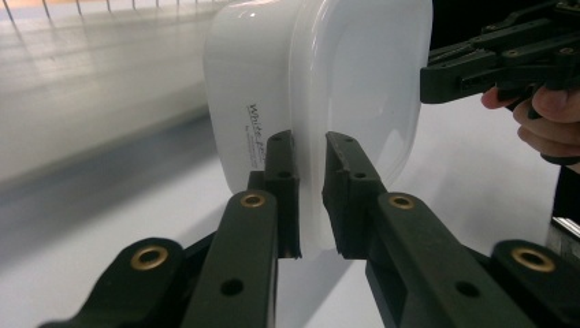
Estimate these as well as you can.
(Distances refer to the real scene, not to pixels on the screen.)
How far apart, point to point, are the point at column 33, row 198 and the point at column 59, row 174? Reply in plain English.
The real-world distance between the point at column 33, row 198 and the point at column 59, row 174 is approximately 1.9 centimetres.
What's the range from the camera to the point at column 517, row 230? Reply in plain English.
The range from the camera to the point at column 517, row 230 is 29.6 centimetres.
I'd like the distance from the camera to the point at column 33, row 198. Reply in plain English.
The point at column 33, row 198 sits 17.6 centimetres from the camera.
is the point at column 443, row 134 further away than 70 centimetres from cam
No
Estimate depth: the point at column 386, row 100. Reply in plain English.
From the lens, the point at column 386, row 100 is about 16.9 centimetres away.
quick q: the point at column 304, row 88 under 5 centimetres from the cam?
No
